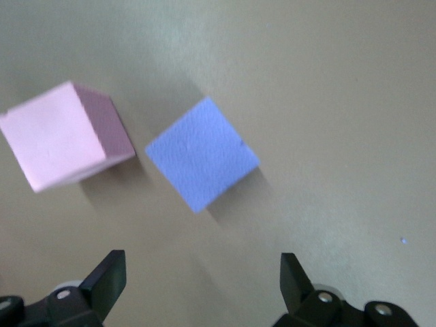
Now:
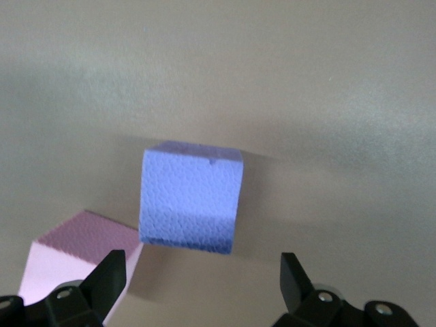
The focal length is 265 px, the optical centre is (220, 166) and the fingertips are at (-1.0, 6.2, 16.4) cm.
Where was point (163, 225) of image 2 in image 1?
[172, 155]
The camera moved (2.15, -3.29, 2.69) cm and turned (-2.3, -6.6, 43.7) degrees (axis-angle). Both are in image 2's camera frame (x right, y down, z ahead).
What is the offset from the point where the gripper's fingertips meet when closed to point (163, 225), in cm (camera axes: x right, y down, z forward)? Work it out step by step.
Same point in image 1: (172, 155)
Lens distortion: small
Without the rotation = (172, 155) rotated by (2.3, 6.6, -43.7) degrees = (202, 170)
Parallax in y = 170 − 225 = -55 px
Pixels from centre = 170 − 166 = 4 px
Depth = (focal length × move down − pixels from centre × move ahead) / parallax = (265 × (-3.29) − 4 × 2.69) / (-55) = (-871.85 − 10.76) / (-55) = -882.61 / (-55) = 16.0 cm
Right of the camera = (x − centre x) × depth / focal length = (163 − 220) × 16.0 / 265 = -3.4 cm
Down from the camera = (y − centre y) × depth / focal length = (225 − 166) × 16.0 / 265 = 3.6 cm
Offset = (right, down, depth) − fingertips = (-3.4, 3.6, 16.0) − (-1.0, 6.2, 16.4) = (-2.4, -2.6, -0.4) cm
Is that point where the fingertips would close? no
